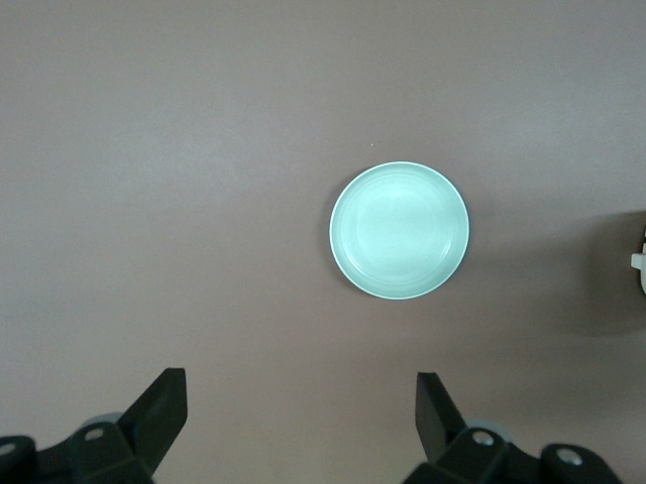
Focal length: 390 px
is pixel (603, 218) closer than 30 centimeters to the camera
no

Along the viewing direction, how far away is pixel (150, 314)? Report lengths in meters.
roughly 0.571 meters

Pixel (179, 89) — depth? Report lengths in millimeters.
roughly 524 millimeters

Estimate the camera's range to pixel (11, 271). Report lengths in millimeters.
roughly 572 millimeters

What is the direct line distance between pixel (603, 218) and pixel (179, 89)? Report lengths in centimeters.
roughly 59.5 centimeters

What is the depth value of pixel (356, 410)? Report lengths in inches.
roughly 22.7 inches

